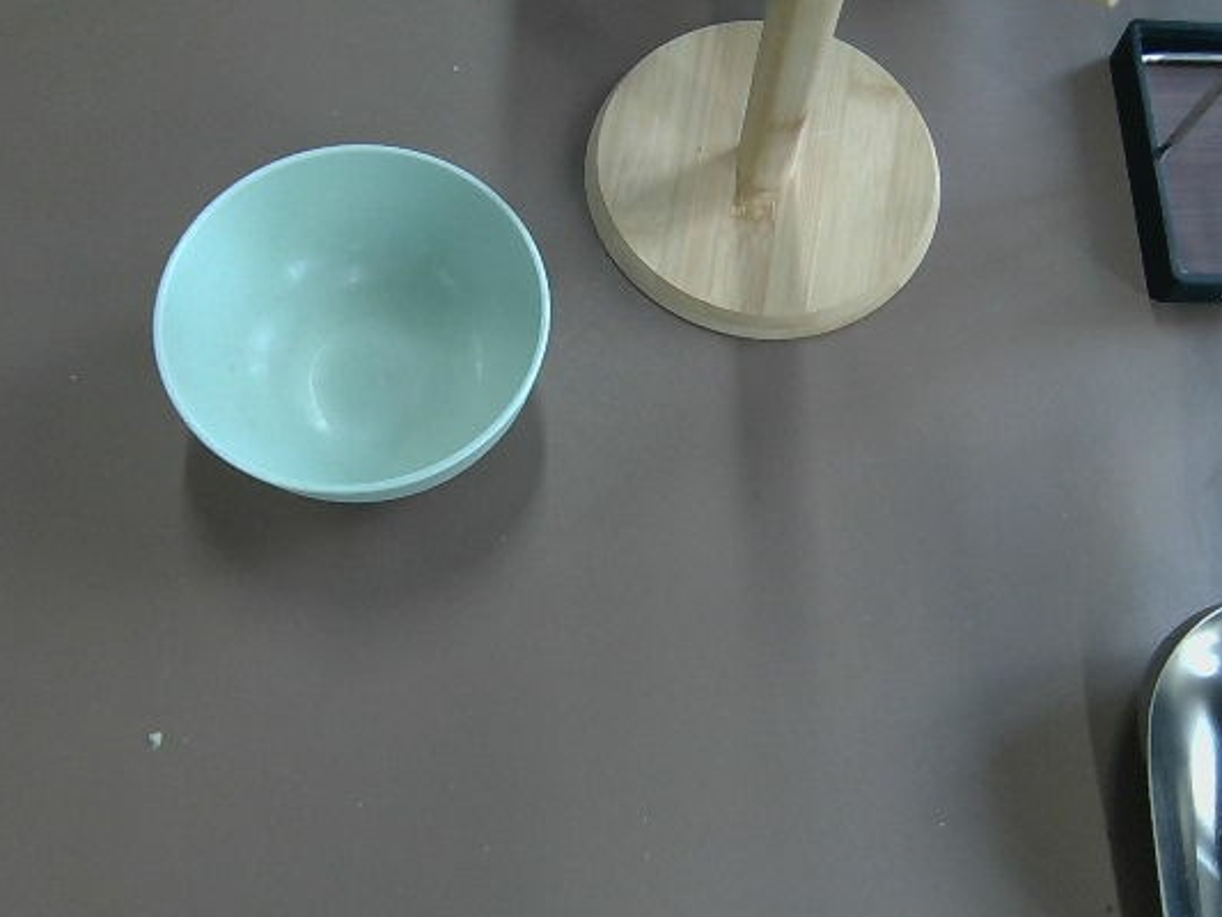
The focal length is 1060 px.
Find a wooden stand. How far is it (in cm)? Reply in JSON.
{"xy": [762, 163], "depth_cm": 42.1}
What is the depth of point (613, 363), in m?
0.424
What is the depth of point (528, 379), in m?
0.357
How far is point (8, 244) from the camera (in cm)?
42.8
